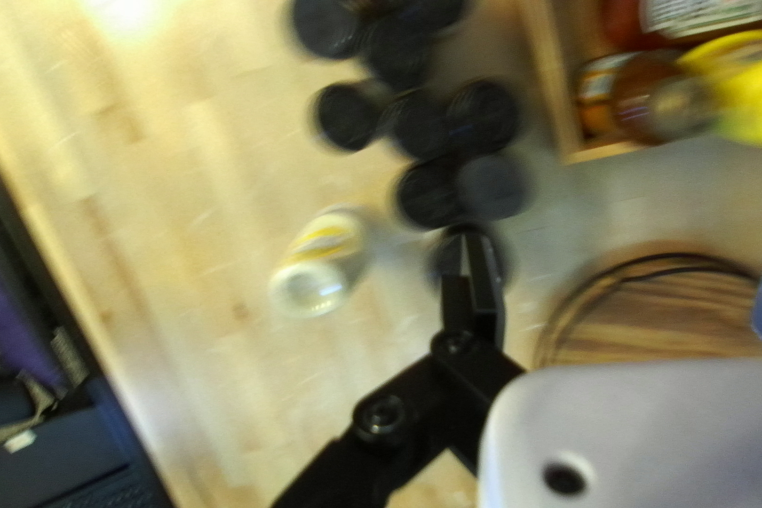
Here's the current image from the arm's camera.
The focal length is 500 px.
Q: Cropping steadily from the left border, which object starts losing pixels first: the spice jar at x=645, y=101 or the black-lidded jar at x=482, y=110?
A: the black-lidded jar
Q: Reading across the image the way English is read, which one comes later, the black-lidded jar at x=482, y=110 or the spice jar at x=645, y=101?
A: the spice jar
